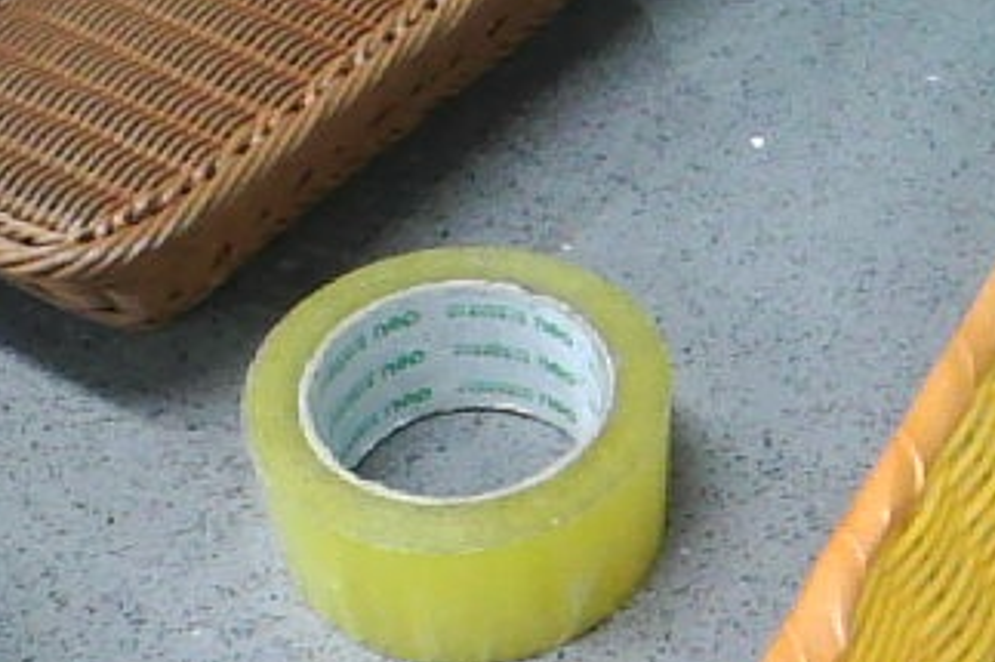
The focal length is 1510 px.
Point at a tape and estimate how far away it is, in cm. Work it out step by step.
Location: (488, 577)
Edges: (254, 455), (666, 455)
Size in pixels = 666 - 254 = 412 px
Real size ≈ 10.4 cm
Distance from the camera = focal length × real size / size in pixels = 1510 × 10.4 / 412 = 38.1 cm
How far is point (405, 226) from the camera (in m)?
0.509
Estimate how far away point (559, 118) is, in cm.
54.4
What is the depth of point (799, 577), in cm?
40.7
